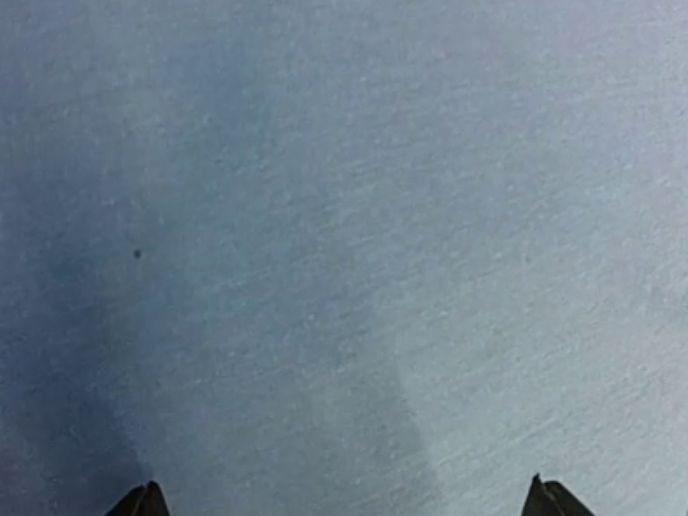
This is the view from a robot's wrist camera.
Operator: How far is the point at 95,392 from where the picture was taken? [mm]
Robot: 102mm
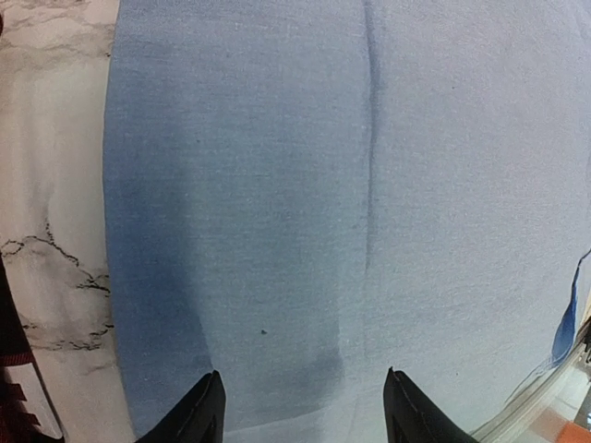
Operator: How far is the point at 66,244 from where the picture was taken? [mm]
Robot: 81mm
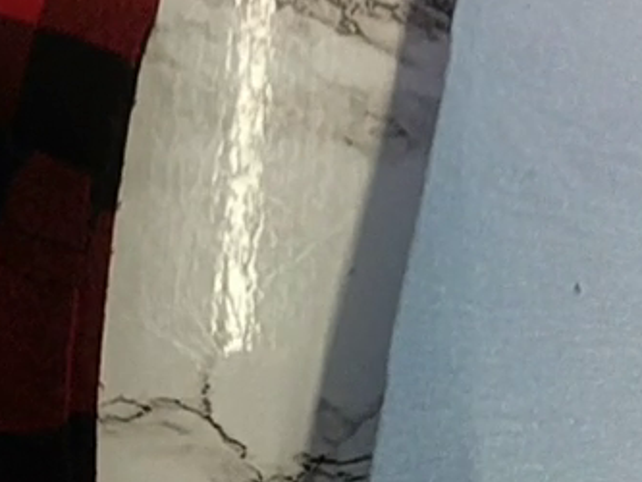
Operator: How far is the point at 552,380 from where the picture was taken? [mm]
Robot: 150mm
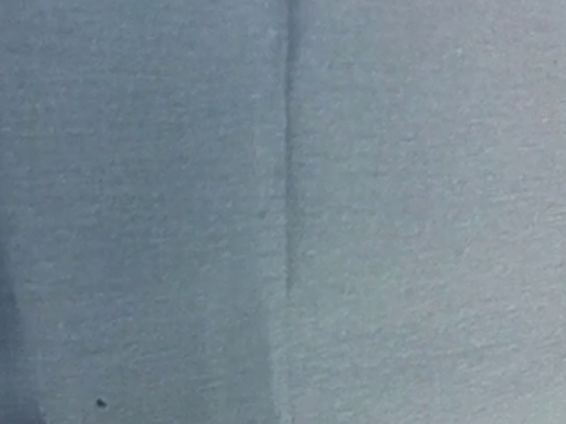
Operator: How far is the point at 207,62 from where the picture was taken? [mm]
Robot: 119mm
